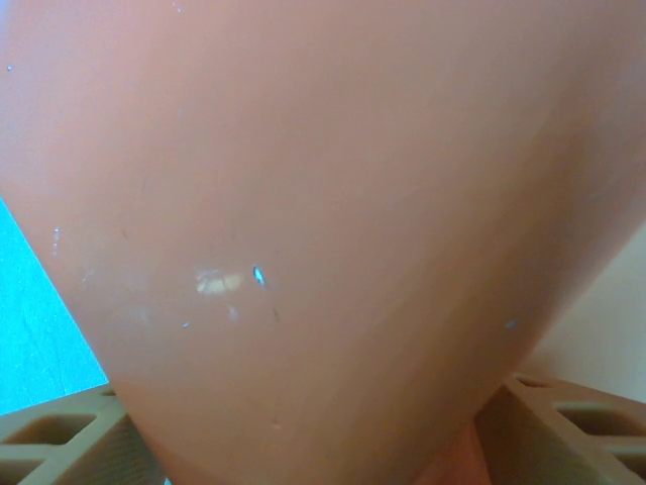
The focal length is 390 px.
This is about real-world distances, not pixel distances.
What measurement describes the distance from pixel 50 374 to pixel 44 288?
0.048 meters

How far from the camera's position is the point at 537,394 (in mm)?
73

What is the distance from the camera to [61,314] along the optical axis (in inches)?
8.32

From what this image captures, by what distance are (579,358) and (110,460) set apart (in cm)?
10.1

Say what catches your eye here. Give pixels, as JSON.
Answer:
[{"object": "orange paper", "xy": [323, 202]}]

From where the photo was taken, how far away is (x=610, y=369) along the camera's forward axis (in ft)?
0.294

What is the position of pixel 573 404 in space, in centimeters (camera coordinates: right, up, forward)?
(4.6, -3.0, 7.1)

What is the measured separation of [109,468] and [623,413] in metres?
0.089

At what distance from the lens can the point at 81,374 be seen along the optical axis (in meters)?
0.196

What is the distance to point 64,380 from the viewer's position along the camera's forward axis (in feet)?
0.668

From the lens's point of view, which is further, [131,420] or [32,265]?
[32,265]

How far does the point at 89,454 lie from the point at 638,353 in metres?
0.111

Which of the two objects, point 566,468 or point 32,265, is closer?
point 566,468

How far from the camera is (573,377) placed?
3.66 inches

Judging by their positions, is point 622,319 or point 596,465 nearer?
point 596,465

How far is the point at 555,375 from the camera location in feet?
0.311

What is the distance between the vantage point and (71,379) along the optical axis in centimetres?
20.1

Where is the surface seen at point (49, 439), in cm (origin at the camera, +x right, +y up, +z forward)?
(-5.0, -3.7, 7.2)
